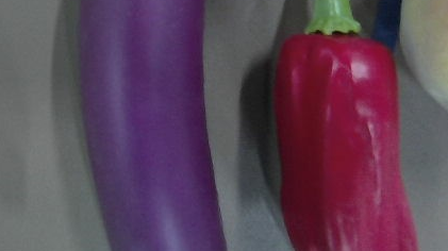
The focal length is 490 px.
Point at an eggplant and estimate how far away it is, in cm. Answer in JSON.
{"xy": [140, 15], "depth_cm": 14.2}
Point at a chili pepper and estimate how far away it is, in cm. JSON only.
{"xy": [347, 214], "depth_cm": 15.1}
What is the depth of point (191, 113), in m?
0.151
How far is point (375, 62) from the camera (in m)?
0.148
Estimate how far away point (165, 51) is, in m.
0.144
